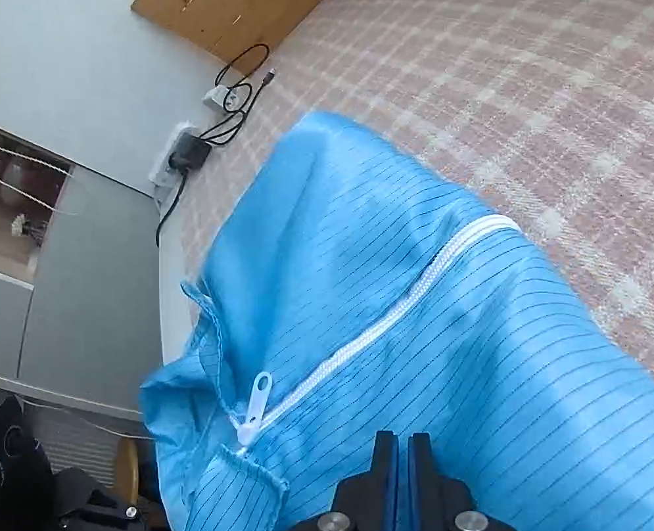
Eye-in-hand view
| garment pixel | column 467, row 373 |
